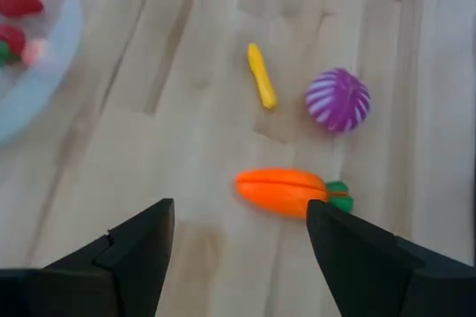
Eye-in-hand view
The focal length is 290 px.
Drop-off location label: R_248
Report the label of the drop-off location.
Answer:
The drop-off location is labelled R_248.
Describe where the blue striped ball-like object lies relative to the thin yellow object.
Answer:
The striped ball-like object is purple and white, not blue, and it lies to the right of the thin yellow object.
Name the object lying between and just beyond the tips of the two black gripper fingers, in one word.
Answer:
Carrot
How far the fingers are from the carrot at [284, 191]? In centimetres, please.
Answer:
11.3
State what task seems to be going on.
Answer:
The gripper seems to be reaching to pick up a toy vegetable from the wooden surface.
